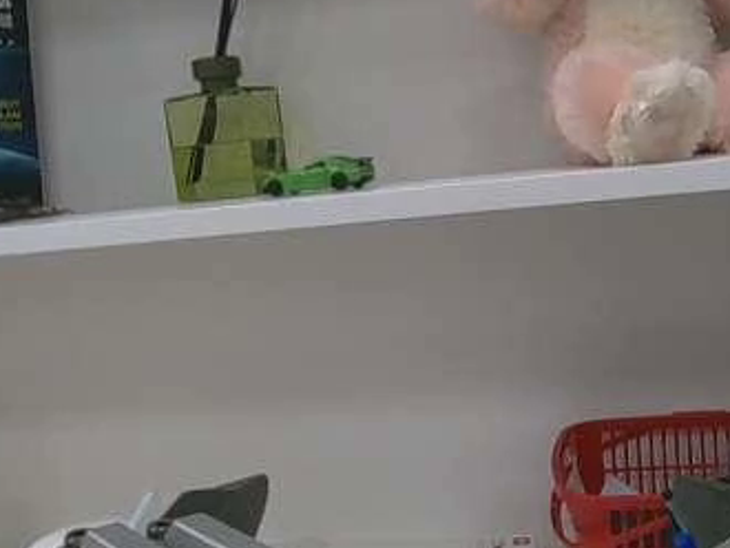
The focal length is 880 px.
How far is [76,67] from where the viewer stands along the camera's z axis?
0.311 m

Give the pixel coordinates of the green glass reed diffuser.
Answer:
[222, 138]

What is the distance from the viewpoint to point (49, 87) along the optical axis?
0.323 m

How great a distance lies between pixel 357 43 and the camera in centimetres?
5.9

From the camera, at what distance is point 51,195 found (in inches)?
13.14

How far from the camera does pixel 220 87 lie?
0.293 meters

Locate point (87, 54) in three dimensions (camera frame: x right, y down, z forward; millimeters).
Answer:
(-93, -74, 302)

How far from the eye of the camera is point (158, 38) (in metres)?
0.284

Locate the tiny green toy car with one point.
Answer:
(319,173)

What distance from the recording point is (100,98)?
312 millimetres

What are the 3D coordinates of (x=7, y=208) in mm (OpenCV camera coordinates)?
(-125, -23, 314)

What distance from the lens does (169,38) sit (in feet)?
0.948
